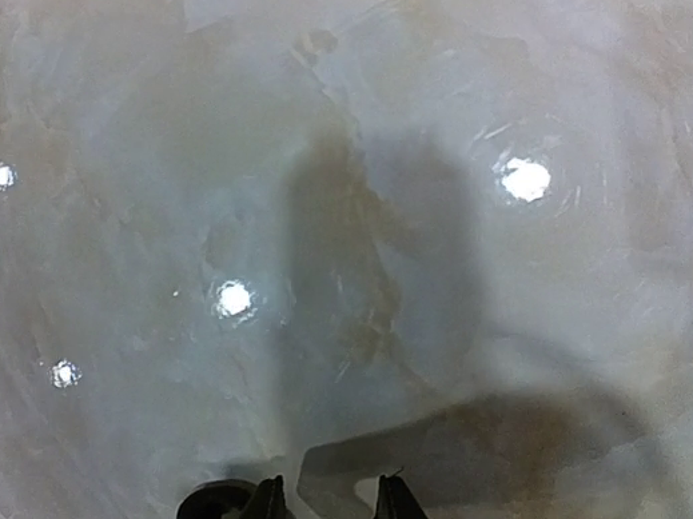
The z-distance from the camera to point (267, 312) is 3.8 inches.
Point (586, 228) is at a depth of 3.2 inches.
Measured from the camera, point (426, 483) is 3.7 inches away.
